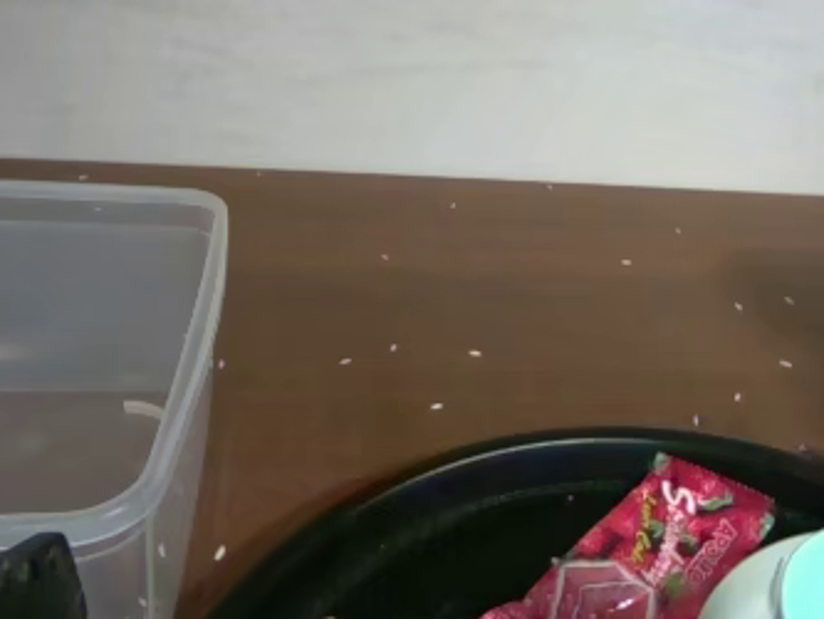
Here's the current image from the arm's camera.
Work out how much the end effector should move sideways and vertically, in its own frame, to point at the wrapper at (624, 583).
5.6 centimeters to the right; 16.0 centimeters down

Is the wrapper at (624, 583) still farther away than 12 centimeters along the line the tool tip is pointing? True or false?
true

